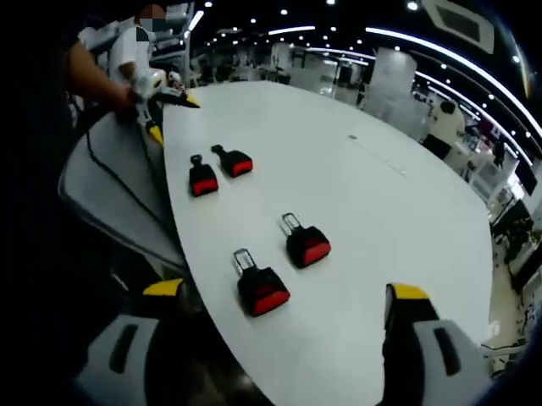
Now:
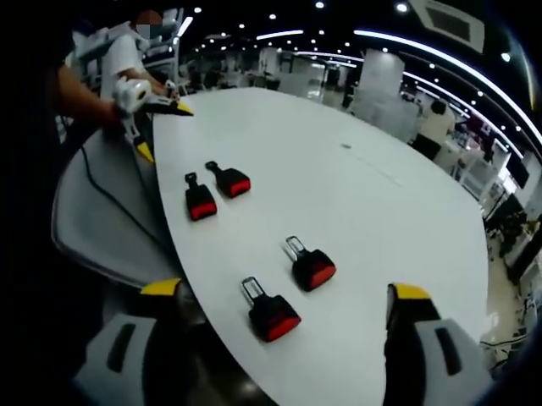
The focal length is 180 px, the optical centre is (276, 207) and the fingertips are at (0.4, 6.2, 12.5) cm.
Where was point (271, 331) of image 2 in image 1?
[258, 305]
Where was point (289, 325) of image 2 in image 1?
[277, 299]
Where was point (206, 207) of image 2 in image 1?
[208, 183]
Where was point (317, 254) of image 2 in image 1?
[312, 230]
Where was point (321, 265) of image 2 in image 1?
[315, 241]
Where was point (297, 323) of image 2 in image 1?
[286, 298]
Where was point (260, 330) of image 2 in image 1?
[247, 304]
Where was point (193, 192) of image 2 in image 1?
[197, 170]
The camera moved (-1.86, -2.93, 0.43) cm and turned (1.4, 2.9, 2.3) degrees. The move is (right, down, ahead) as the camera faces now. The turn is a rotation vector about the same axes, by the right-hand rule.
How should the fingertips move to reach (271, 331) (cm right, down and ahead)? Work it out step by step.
Match in image 1: (258, 305)
Lens distortion: too large to triangulate
Depth by eye ~ 16.5 cm
Right of the camera ~ -0.5 cm
Down from the camera ~ 13.8 cm
From the fingertips = (right, down, depth) - fingertips = (-0.5, 13.8, 16.5) - (0.4, 6.2, 12.5) = (-0.9, 7.6, 4.0) cm
Between the fingers? no
